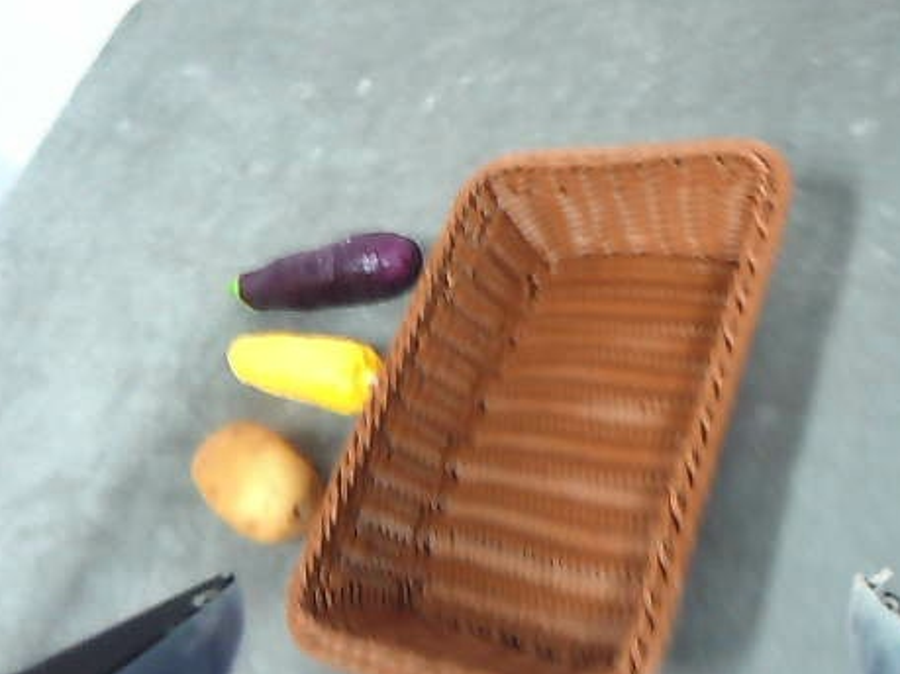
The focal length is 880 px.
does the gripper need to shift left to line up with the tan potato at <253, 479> Yes
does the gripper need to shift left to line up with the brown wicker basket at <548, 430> Yes
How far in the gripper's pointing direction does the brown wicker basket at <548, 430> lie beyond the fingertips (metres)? ~0.340 metres
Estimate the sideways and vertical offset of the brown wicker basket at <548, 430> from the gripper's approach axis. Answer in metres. Left by 0.010 metres and down by 0.101 metres
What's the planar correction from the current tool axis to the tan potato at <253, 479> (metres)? Left by 0.172 metres and down by 0.131 metres
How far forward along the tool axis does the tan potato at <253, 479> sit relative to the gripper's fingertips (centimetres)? ~34.1 centimetres
